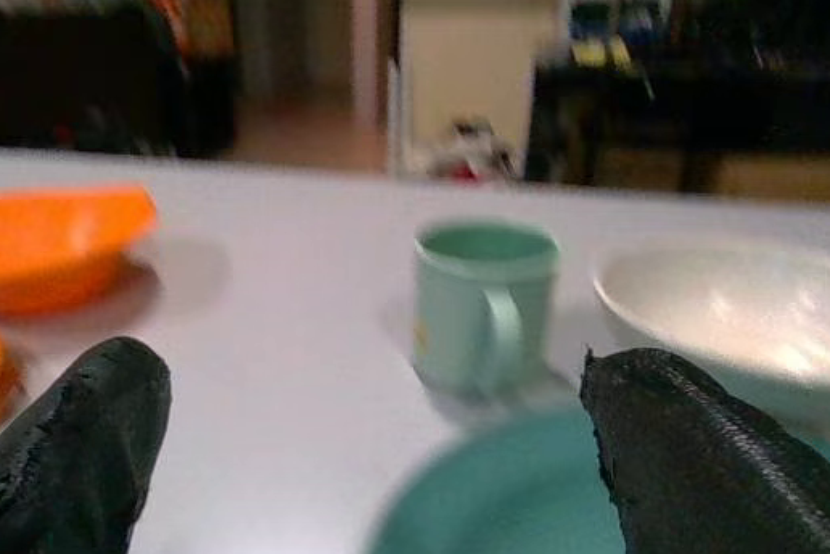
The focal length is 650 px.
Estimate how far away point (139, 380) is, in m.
0.088
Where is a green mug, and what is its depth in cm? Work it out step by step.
Position in the image: (484, 272)
Opposite edges: (417, 306), (548, 310)
Apparent size = √((548 − 417)² + (310 − 306)²) = 131 px
Real size ≈ 6.9 cm
Distance from the camera = focal length × real size ÷ apparent size = 650 × 6.9 ÷ 131 = 34.2 cm
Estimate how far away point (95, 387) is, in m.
0.077
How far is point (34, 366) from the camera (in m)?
0.394
